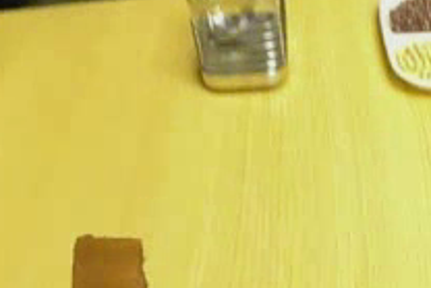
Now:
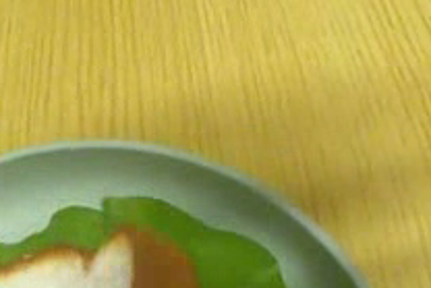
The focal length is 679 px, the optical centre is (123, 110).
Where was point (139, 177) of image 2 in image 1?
out of view
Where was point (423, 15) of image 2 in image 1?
out of view
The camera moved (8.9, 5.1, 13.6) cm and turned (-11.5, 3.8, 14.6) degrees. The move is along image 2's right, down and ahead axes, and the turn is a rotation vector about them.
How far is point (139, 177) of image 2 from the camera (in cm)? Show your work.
Match in image 1: out of view, so can't triangulate
Estimated depth: about 21.7 cm
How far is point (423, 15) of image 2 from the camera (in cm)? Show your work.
Match in image 1: out of view, so can't triangulate
Estimated depth: about 24.6 cm
